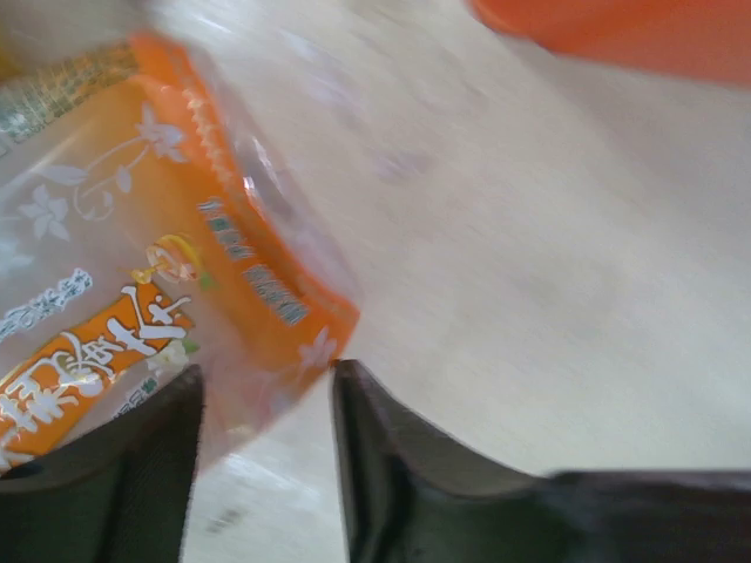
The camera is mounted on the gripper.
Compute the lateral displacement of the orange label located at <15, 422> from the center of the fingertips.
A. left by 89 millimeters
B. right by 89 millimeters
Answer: A
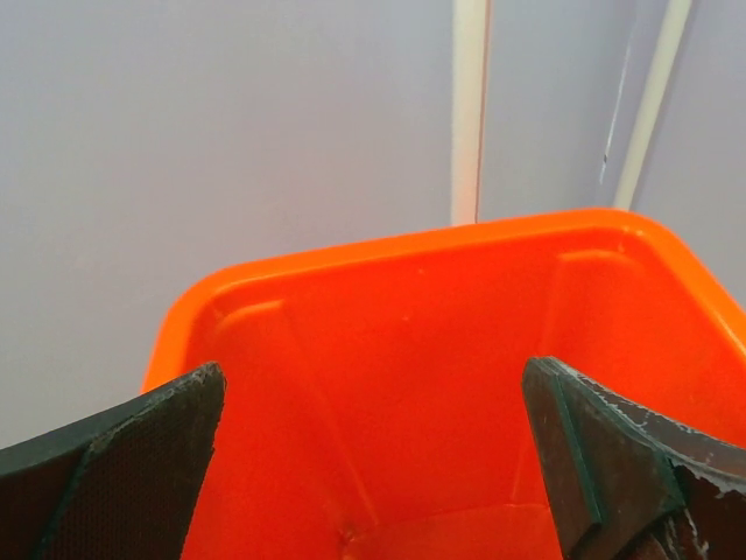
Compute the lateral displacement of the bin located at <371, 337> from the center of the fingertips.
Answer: Left by 16 millimeters
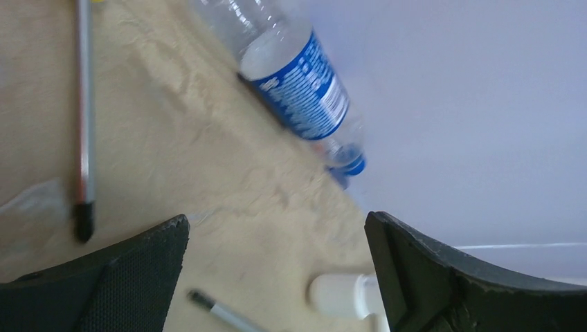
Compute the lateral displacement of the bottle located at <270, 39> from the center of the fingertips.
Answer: Left by 11 millimeters
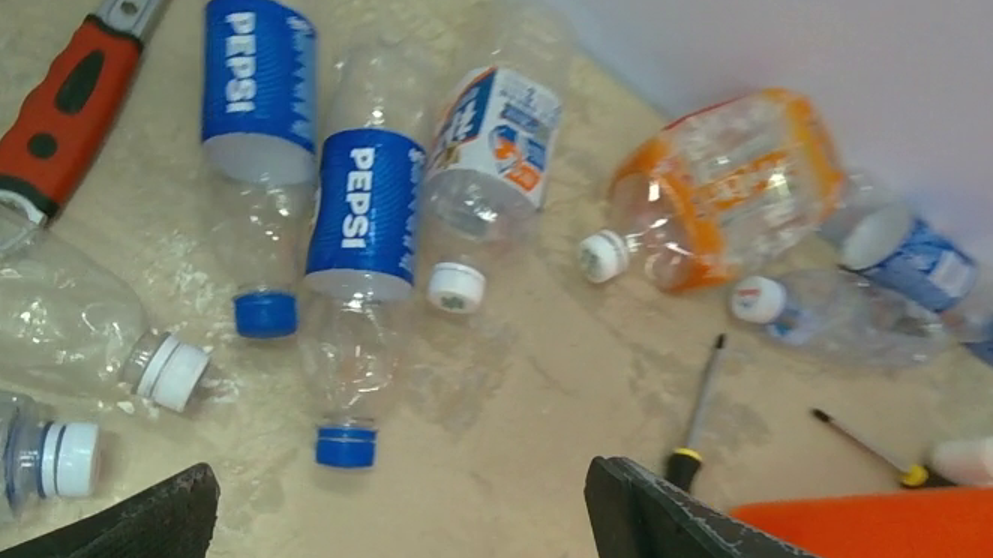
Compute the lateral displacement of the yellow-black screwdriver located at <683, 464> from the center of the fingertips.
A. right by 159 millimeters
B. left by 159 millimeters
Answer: A
